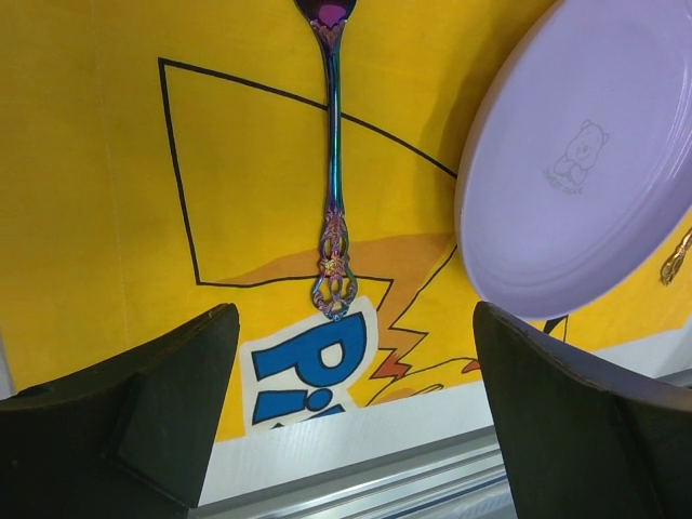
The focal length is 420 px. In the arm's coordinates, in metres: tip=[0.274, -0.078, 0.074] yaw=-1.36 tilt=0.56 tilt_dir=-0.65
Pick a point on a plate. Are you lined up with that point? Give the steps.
Plate: at (575, 183)
Going straight down, the gripper lands at: (301, 245)
Error right in the picture: about 0.171 m
Error up in the picture: about 0.004 m
Picture right, in the arm's axes = (cos(yaw), sin(yaw)) = (cos(-1.36), sin(-1.36)) = (0.209, -0.978)
Picture up, in the arm's axes = (-sin(yaw), cos(yaw)) = (0.978, 0.209)
Move = error right * picture right + error up * picture up = 0.171 * (0.209, -0.978) + 0.004 * (0.978, 0.209) = (0.040, -0.166) m
Goal = tip + move = (0.274, -0.078) + (0.040, -0.166) = (0.314, -0.244) m
Distance to move = sqrt(0.040^2 + (-0.166)^2) = 0.171 m
Lined up (within 0.02 m)? 0.171 >= 0.02, so no
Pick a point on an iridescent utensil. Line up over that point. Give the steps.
Iridescent utensil: at (335, 289)
Going straight down, the gripper lands at: (301, 245)
Error right in the picture: about 0.017 m
Error up in the picture: about -0.030 m
Picture right, in the arm's axes = (cos(yaw), sin(yaw)) = (cos(-1.36), sin(-1.36)) = (0.209, -0.978)
Picture up, in the arm's axes = (-sin(yaw), cos(yaw)) = (0.978, 0.209)
Move = error right * picture right + error up * picture up = 0.017 * (0.209, -0.978) + (-0.030) * (0.978, 0.209) = (-0.026, -0.023) m
Goal = tip + move = (0.274, -0.078) + (-0.026, -0.023) = (0.248, -0.101) m
Distance to move = sqrt((-0.026)^2 + (-0.023)^2) = 0.035 m
Already lined up (within 0.02 m)? 0.035 >= 0.02, so no
